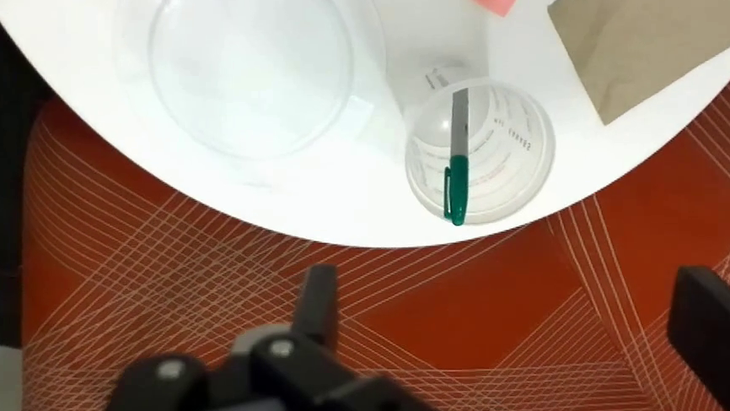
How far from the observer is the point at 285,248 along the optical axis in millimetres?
811

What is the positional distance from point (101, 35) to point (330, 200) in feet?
0.655

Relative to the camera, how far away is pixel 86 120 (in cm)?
44.5

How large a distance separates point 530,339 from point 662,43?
0.550 m

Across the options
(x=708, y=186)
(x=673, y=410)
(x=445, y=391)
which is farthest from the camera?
(x=673, y=410)

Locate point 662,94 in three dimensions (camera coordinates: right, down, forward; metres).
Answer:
(0.240, -0.090, 0.493)

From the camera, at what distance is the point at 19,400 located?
1.100 metres

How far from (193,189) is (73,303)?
0.444 m

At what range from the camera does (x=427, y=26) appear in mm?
453

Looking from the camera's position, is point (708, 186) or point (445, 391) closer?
point (708, 186)

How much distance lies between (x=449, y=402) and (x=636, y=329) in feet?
1.004

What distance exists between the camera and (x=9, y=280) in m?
1.259

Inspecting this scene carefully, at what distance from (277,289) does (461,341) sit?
28.2cm

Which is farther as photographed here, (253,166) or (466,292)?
(466,292)

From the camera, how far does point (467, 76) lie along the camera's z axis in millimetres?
468

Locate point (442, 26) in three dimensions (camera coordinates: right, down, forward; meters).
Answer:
(0.057, -0.131, 0.454)

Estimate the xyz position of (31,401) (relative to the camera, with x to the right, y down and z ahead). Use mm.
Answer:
(-471, 278, 889)

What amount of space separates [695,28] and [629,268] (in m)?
0.483

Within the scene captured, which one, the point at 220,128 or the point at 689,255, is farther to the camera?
the point at 689,255

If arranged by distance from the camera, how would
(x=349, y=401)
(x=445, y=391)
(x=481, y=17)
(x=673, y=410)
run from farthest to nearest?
(x=673, y=410), (x=445, y=391), (x=481, y=17), (x=349, y=401)

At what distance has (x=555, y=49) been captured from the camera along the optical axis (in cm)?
46.9

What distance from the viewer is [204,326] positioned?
847mm

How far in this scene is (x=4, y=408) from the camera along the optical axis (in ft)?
3.548
